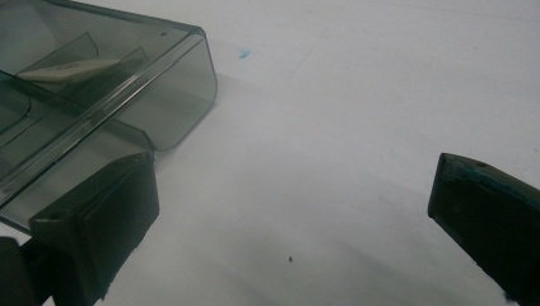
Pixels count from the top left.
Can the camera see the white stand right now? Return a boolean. False
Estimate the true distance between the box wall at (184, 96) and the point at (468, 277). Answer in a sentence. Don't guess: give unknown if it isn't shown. I get 15.6 cm.
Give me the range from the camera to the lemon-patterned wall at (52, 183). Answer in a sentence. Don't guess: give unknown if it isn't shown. unknown
